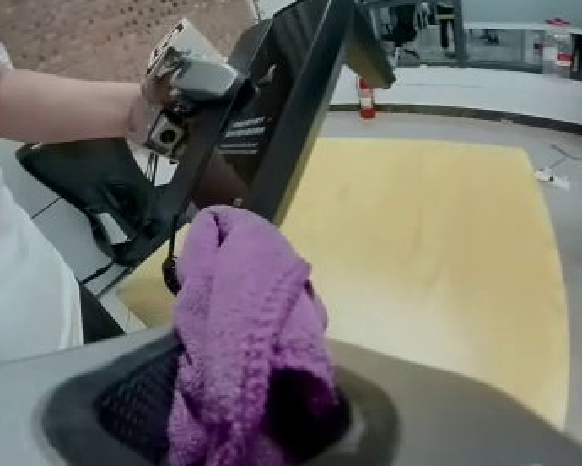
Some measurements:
For this photo, is the phone at [294, 97] or the bare tabletop at [436, 250] closer to the camera?
=> phone
Camera-to-point at [115, 56] range? (in mm) A rough figure will do. Just the number.
=> 1251
The point at [415, 291] — depth? (in mm) A rough figure will do. Just the number.
=> 285
